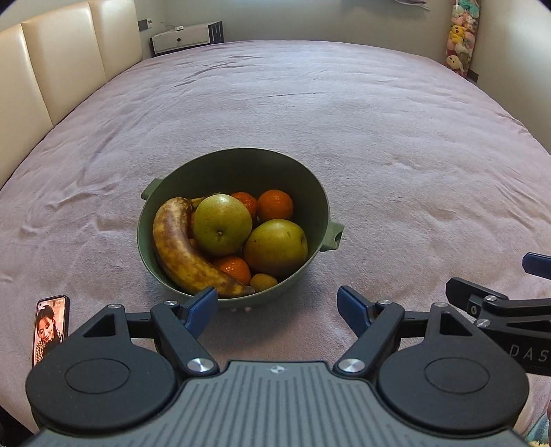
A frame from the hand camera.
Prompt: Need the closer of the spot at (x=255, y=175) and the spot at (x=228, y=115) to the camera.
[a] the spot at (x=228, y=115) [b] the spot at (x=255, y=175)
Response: b

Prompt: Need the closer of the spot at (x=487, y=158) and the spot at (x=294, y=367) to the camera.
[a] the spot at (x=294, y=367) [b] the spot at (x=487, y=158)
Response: a

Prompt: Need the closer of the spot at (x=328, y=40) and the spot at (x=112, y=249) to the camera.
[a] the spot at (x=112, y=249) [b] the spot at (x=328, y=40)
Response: a

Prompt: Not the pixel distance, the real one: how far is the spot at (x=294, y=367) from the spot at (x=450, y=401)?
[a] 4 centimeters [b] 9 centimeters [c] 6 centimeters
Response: a

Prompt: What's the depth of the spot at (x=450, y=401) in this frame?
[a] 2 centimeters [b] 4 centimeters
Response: b

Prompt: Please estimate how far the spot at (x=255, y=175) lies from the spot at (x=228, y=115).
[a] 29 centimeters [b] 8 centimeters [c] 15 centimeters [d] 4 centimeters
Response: a

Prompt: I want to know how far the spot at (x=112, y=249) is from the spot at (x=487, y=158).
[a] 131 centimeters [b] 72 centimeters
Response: b

